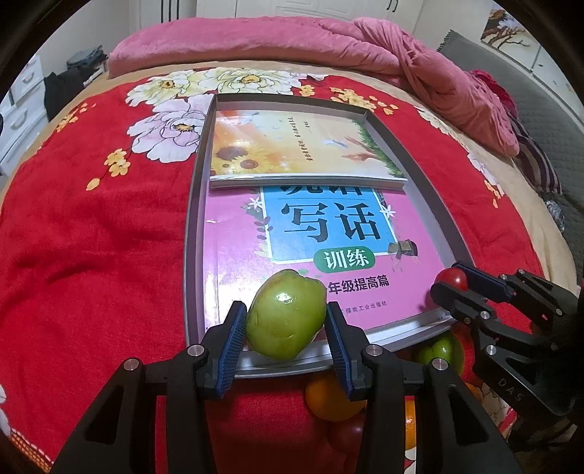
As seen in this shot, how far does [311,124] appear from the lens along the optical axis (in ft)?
0.82

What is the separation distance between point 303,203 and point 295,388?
0.469 ft

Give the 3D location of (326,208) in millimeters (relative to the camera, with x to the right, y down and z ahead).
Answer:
(34, -36, 191)

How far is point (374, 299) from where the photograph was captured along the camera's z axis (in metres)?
0.15

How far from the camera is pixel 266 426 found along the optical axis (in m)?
0.10

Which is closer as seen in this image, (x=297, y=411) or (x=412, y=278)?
(x=297, y=411)

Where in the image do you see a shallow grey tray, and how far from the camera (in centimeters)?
(192, 233), 13.2 centimeters

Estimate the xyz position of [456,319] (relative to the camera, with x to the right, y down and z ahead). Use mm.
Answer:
(115, 48, 115)

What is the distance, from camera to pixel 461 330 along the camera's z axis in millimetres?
153

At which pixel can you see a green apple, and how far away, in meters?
(285,319), 0.099 meters

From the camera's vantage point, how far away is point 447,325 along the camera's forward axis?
121 millimetres

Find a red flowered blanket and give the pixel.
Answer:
[91,226]

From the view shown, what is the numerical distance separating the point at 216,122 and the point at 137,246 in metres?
0.17

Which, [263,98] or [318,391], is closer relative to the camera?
[318,391]

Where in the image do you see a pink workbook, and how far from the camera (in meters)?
(321,251), 0.169 meters

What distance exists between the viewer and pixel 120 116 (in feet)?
0.71

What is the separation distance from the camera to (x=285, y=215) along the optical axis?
0.18m

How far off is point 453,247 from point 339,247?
0.397 ft

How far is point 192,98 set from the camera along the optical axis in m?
0.26

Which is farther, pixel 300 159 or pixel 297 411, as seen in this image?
pixel 300 159

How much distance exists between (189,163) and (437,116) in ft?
2.21
